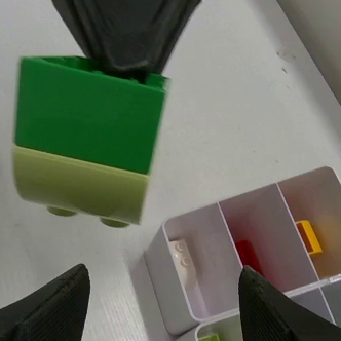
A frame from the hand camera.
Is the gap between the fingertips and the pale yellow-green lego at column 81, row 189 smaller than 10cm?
Yes.
